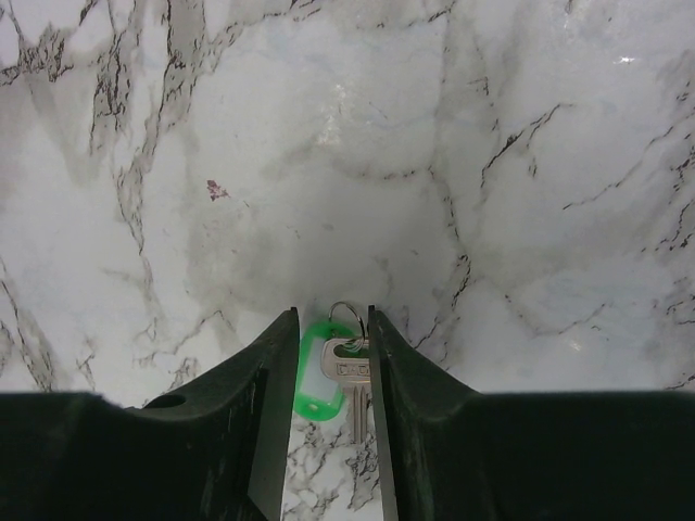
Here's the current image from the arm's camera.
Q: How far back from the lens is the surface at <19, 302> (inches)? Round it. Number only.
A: 8
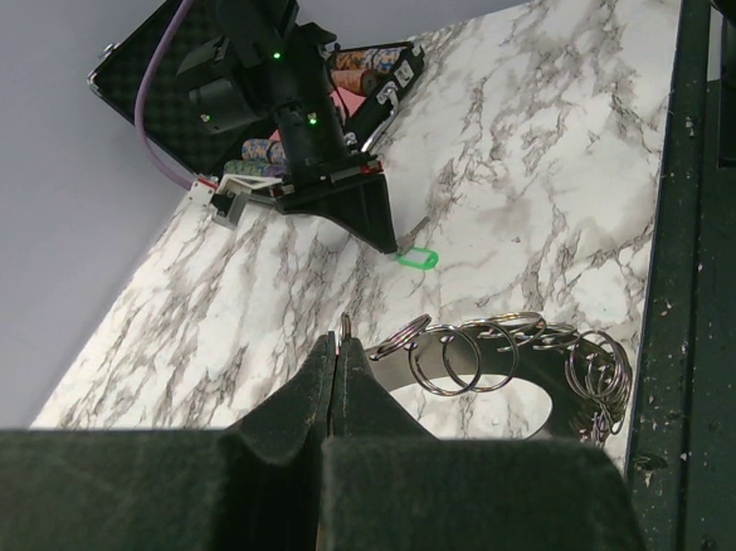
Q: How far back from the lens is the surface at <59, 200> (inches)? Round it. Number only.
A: 27
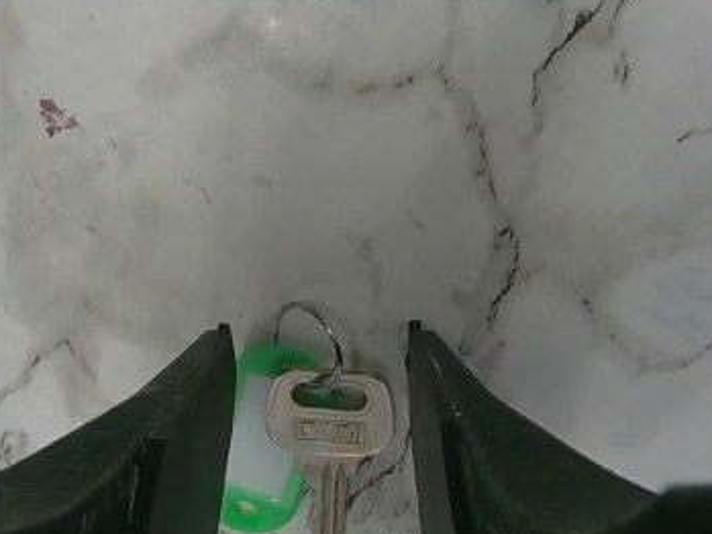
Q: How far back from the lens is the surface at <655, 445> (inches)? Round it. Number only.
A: 6
